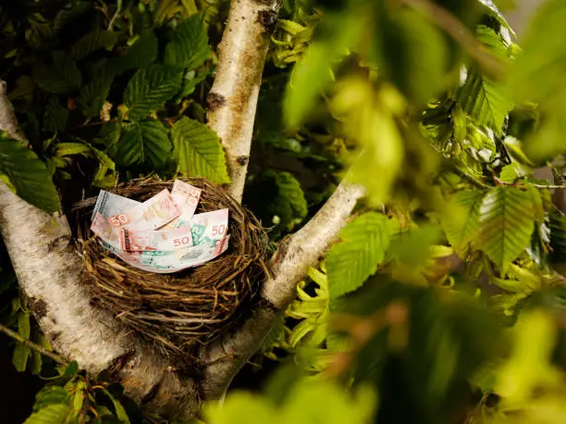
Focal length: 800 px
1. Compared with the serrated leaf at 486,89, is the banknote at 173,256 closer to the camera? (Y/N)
N
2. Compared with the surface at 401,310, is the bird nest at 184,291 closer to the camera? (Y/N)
N
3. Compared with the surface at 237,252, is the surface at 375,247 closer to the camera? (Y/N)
Y
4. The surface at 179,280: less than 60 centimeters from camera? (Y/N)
N
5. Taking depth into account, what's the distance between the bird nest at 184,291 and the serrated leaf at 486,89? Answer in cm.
40.5
